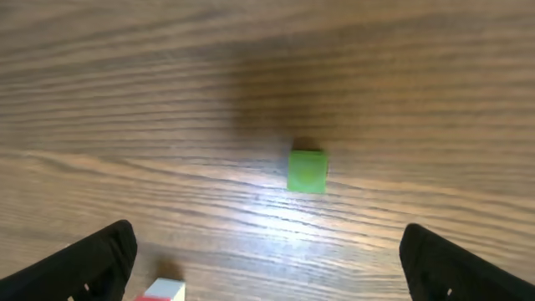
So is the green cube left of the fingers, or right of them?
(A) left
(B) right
B

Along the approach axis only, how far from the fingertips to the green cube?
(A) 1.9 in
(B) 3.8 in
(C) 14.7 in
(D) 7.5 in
B

